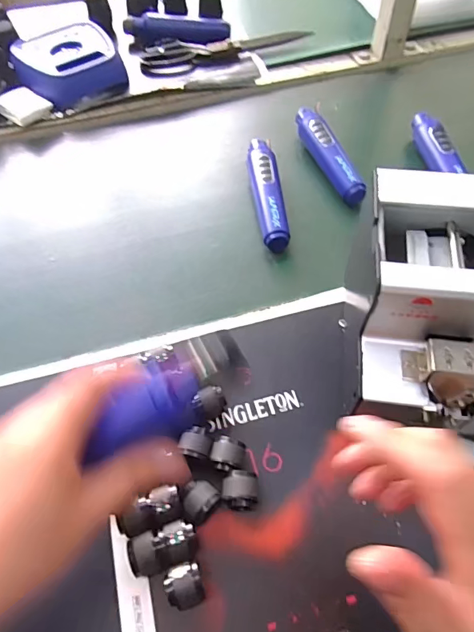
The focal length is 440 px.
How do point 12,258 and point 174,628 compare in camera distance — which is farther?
point 12,258

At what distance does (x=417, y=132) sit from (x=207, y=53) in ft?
1.231

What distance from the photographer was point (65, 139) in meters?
0.675

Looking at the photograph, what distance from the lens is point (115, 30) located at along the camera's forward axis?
78.9 centimetres

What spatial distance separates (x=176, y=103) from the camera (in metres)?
0.686

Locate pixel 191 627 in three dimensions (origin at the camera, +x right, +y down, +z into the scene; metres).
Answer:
(-0.033, 0.229, 0.324)

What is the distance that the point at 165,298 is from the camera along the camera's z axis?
503mm

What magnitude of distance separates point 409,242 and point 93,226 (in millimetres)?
379

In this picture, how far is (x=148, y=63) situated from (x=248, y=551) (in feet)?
2.385

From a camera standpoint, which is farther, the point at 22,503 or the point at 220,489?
the point at 220,489

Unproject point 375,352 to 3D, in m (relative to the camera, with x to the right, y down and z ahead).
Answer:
(0.110, 0.029, 0.349)

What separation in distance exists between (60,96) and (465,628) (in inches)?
30.56

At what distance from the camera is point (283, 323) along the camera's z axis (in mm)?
458

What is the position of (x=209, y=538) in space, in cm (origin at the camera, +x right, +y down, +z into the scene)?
(-2.2, 17.7, 35.0)

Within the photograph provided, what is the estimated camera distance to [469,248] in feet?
1.265

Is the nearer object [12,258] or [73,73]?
[12,258]

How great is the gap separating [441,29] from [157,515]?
872 millimetres

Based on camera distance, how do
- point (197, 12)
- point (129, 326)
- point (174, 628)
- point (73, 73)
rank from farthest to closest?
1. point (197, 12)
2. point (73, 73)
3. point (129, 326)
4. point (174, 628)

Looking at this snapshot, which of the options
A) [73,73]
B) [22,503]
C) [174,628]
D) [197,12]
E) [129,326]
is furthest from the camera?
[197,12]

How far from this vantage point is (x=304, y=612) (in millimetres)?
326

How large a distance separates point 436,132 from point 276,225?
262 mm

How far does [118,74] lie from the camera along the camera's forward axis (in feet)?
2.288

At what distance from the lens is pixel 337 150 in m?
0.566
